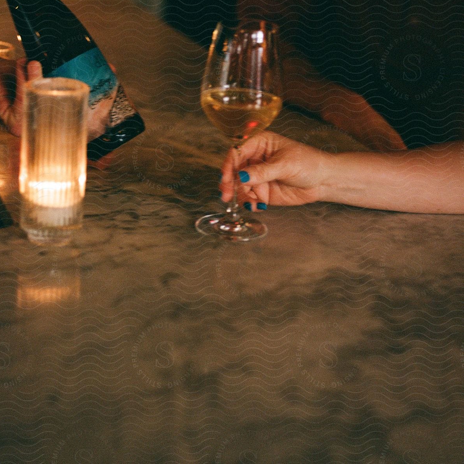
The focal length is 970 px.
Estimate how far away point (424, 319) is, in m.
0.687
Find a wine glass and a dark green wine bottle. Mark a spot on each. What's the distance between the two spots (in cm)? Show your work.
Wine glass: at (240, 105), depth ~ 79.2 cm
Dark green wine bottle: at (49, 26), depth ~ 116.4 cm
Gap across the image ~ 23.6 cm
Depth gap = 116.4 - 79.2 = 37.2 cm
Distance = sqrt(gap across the image**2 + depth gap**2) = sqrt(23.6**2 + 37.2**2) = 44.1 cm
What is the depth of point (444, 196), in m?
0.862
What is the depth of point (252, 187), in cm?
84.7
